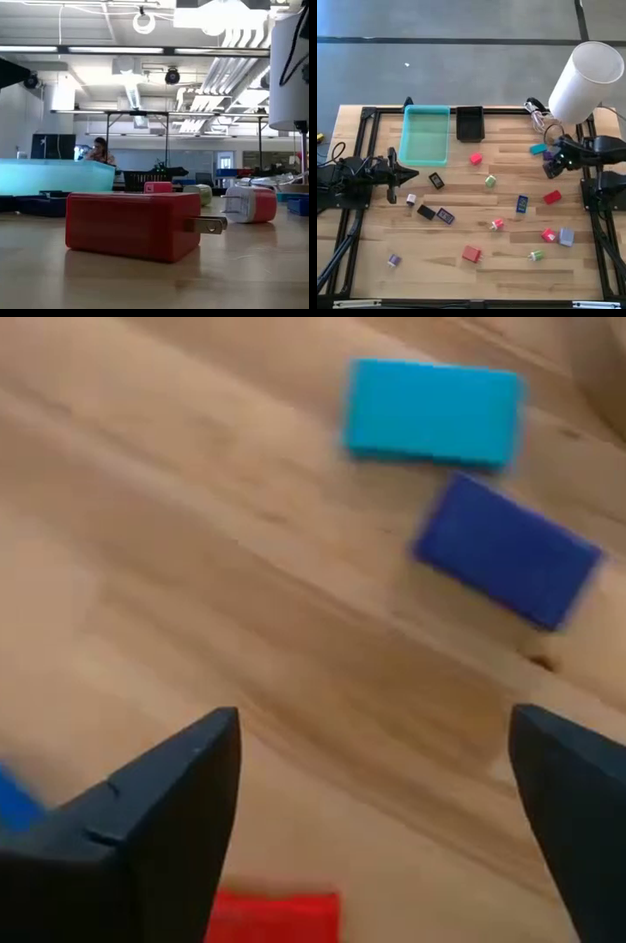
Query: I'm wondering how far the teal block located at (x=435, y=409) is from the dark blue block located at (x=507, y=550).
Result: Somewhere around 5.7 centimeters.
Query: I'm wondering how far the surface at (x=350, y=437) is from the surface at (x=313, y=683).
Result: Somewhere around 9.3 centimeters.
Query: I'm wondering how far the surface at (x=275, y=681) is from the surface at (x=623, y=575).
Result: Somewhere around 13.9 centimeters.
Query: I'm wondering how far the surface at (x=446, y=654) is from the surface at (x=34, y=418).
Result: Somewhere around 19.3 centimeters.
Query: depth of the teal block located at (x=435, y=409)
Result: It's 20.1 centimeters away.
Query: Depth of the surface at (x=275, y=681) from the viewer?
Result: 22.1 centimeters from the camera.
